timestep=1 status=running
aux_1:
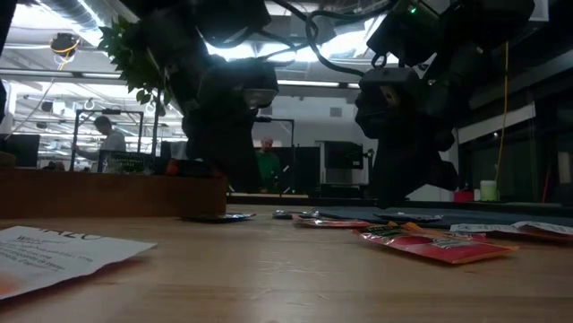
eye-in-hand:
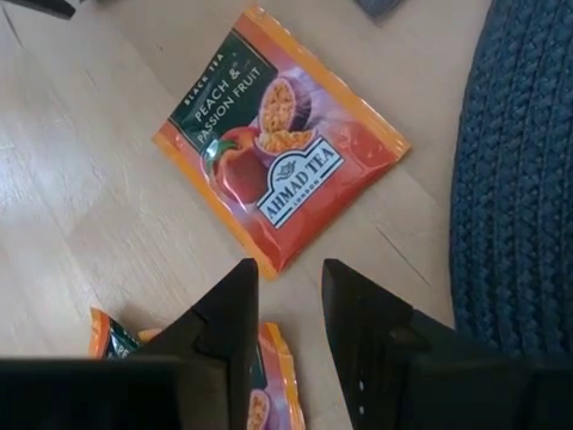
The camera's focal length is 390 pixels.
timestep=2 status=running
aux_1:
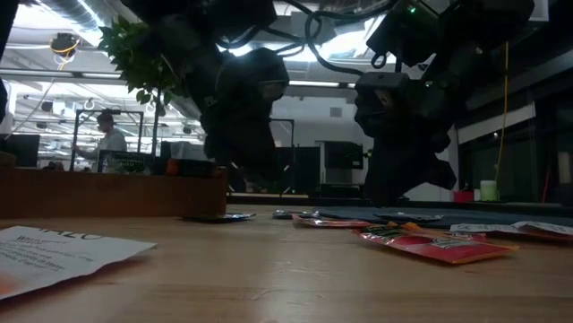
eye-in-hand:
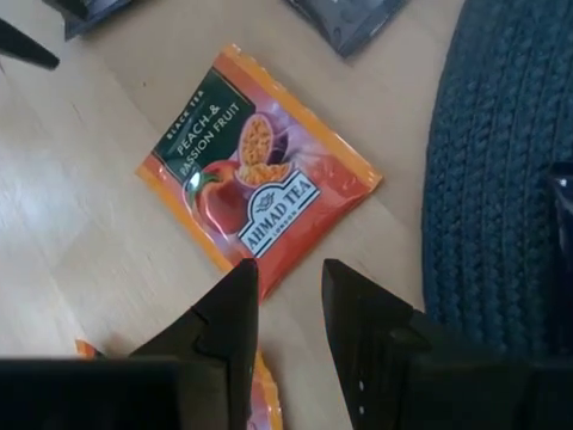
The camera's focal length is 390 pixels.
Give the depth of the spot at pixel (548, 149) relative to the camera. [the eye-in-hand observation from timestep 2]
10.8 cm

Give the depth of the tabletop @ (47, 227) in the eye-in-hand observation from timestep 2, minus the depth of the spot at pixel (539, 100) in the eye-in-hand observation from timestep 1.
8.3 cm

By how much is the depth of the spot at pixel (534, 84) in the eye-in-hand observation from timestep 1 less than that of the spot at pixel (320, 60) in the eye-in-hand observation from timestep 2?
2.8 cm

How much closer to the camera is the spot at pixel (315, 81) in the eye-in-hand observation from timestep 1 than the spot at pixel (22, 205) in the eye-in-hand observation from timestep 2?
6.7 cm

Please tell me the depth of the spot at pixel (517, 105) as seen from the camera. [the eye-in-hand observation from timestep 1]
10.8 cm

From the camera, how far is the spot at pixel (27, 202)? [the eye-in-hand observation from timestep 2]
19.6 cm

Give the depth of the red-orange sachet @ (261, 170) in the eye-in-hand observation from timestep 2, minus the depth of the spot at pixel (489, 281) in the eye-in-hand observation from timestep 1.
2.7 cm

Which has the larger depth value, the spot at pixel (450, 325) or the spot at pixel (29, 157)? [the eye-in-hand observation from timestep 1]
the spot at pixel (29, 157)

